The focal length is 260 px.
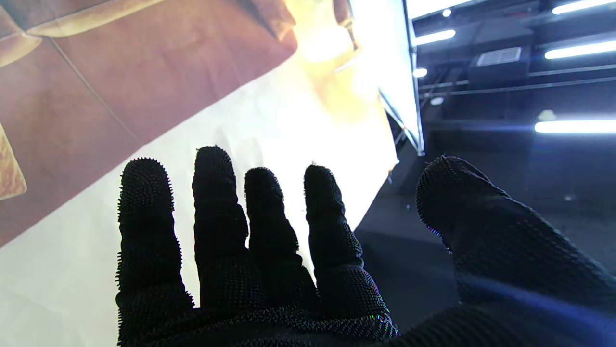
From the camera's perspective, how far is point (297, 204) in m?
1.013

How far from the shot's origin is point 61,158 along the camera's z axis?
0.565 meters

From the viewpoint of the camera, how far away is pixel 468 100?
11.890 ft

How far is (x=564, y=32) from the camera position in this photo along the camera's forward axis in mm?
2979

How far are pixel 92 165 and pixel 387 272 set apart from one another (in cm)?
266.2

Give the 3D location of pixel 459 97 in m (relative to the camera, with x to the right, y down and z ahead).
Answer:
(2.304, -1.111, 3.734)

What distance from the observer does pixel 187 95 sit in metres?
0.728

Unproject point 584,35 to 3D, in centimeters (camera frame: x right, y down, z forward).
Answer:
(318.3, -155.1, 284.9)

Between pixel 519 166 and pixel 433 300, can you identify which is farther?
pixel 519 166

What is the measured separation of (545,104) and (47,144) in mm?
4219

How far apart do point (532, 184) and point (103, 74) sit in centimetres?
355.6

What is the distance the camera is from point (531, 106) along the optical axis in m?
3.065

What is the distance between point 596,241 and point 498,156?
1.208 meters

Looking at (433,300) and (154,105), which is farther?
(433,300)

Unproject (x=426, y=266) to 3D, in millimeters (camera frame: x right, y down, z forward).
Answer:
(1191, 850, 2436)

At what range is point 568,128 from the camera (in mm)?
2653

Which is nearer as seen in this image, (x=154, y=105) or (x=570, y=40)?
(x=154, y=105)

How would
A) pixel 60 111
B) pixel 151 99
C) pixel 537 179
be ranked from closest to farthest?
pixel 60 111
pixel 151 99
pixel 537 179

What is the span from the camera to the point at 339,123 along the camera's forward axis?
3.719 feet

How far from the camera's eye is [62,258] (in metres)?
0.576

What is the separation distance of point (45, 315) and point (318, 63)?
1075mm

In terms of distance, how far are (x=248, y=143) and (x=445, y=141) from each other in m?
3.501

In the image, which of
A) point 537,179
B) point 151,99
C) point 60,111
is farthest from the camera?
point 537,179
